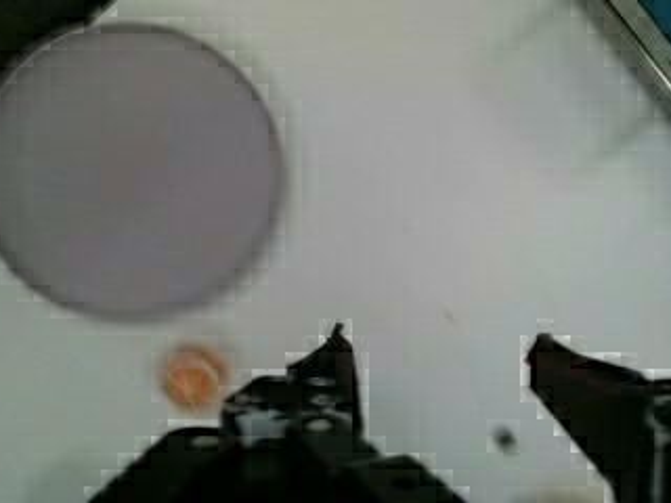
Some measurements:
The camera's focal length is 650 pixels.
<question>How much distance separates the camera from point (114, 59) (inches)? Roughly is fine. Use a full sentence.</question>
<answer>Point (114, 59) sits 20 in from the camera.</answer>
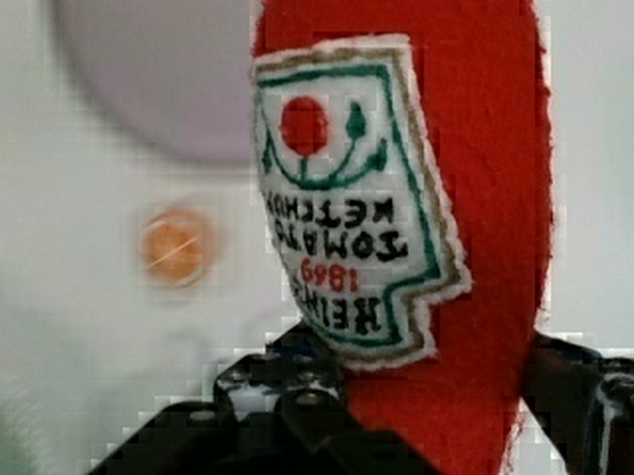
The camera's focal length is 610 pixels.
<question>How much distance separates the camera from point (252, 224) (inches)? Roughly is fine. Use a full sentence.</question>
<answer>Point (252, 224) sits 18 in from the camera.</answer>
